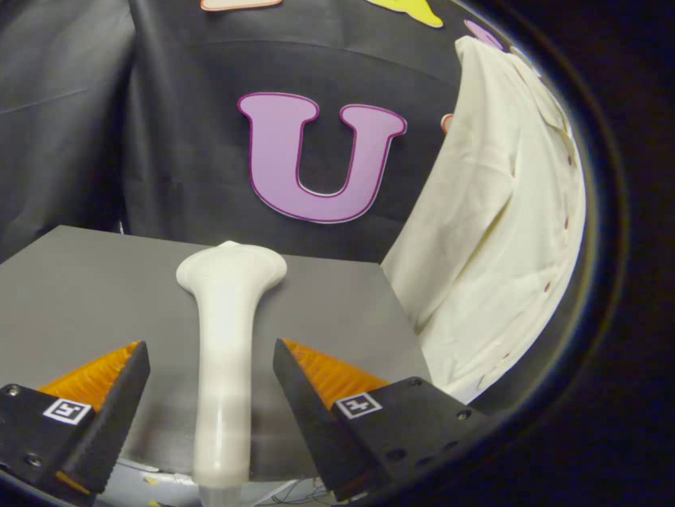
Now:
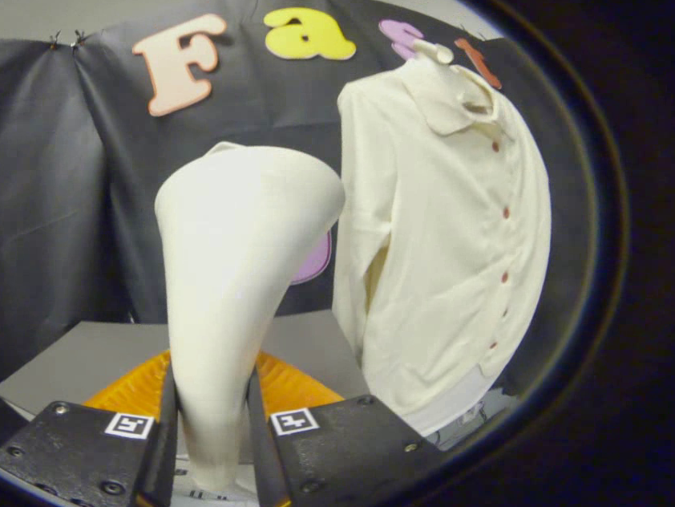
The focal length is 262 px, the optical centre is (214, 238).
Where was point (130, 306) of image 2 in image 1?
[123, 212]
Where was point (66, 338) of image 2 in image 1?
[36, 245]
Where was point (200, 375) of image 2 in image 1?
moved
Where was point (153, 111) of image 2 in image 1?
[205, 6]
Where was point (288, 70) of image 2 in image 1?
[372, 11]
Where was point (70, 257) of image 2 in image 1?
[62, 145]
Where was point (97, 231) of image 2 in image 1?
[102, 118]
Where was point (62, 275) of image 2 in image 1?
[48, 167]
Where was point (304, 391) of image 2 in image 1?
on the gripper
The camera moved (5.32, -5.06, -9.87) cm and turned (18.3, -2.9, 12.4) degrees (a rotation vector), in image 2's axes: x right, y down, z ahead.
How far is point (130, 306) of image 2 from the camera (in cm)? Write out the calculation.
In image 1: (123, 212)
Lens distortion: too large to triangulate
Depth by eye ≈ 70.1 cm
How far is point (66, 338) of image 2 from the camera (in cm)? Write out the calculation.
In image 1: (36, 245)
Lens distortion: too large to triangulate
Depth by eye ≈ 43.8 cm
